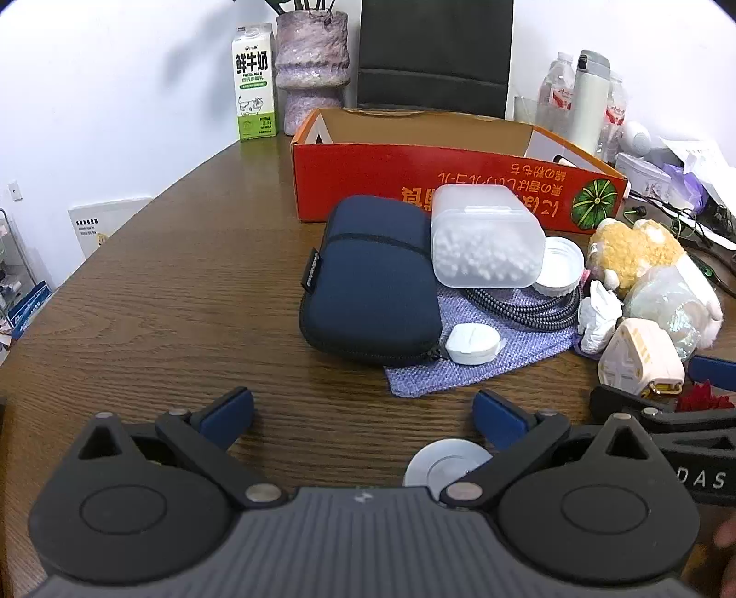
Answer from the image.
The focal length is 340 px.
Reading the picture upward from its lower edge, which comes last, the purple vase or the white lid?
the purple vase

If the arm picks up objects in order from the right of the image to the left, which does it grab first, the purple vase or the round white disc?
the round white disc

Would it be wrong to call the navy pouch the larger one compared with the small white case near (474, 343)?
no

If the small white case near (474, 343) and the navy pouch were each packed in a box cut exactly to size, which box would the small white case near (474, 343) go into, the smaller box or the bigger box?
the smaller box

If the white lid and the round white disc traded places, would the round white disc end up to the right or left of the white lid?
right

